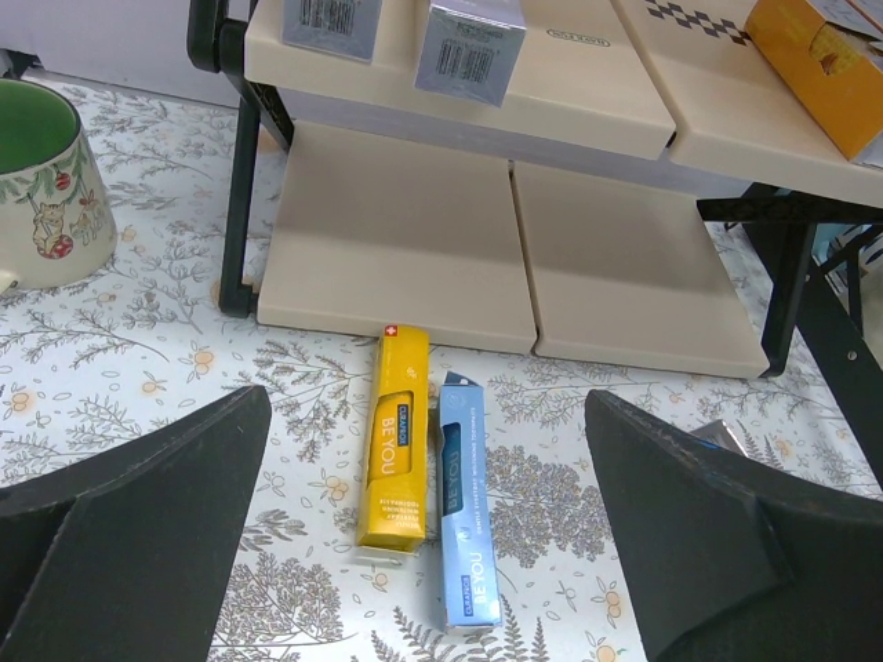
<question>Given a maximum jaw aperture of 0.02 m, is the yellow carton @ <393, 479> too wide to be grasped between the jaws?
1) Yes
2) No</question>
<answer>1</answer>
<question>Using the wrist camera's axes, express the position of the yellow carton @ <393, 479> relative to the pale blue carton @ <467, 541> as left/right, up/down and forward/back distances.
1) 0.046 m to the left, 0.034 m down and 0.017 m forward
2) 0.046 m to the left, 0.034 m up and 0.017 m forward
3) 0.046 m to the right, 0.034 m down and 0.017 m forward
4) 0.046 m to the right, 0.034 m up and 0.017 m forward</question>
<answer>2</answer>
